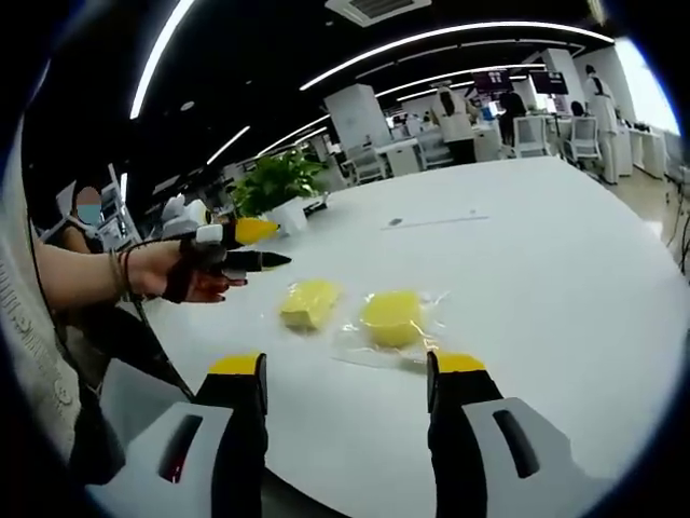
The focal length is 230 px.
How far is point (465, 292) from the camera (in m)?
0.30
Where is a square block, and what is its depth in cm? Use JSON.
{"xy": [308, 303], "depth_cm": 35.5}
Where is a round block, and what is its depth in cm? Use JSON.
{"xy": [392, 318], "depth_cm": 26.6}
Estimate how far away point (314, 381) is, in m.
0.27
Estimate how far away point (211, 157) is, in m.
4.85
